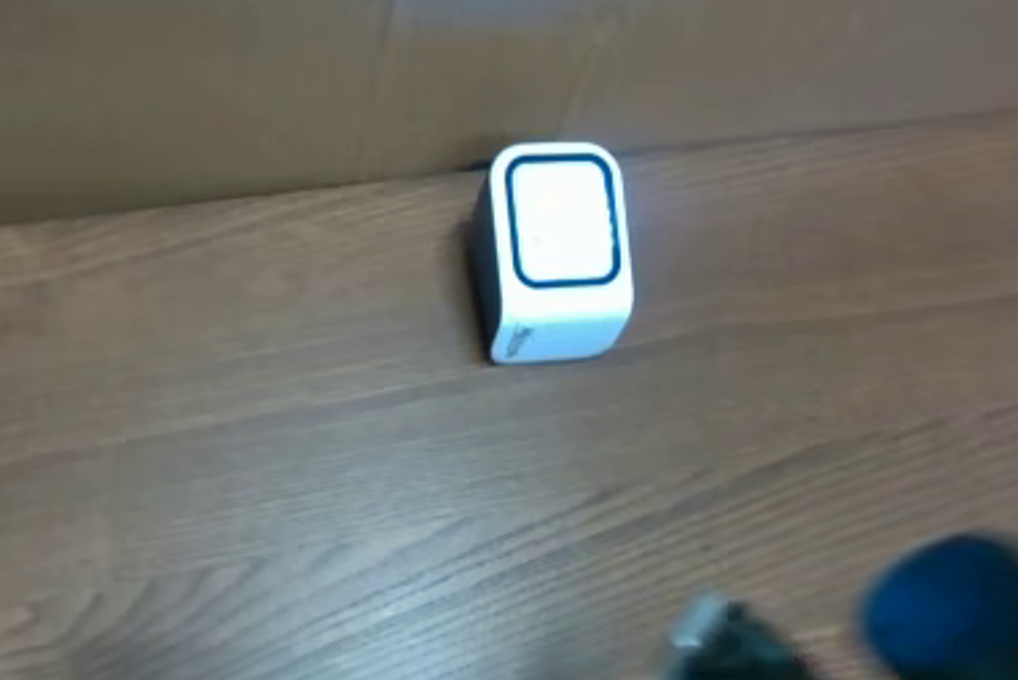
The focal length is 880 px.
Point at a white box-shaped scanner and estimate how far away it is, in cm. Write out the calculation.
Pixel: (549, 243)
Opposite edges: (540, 145), (560, 359)
Size in the image = √((560 - 540)² + (359 - 145)²) = 215 px
Real size ≈ 13.9 cm
Distance from the camera = focal length · real size / size in the image = 880 · 13.9 / 215 = 56.9 cm
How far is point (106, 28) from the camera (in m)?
0.47
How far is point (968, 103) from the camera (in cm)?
72.7
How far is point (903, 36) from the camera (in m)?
0.63
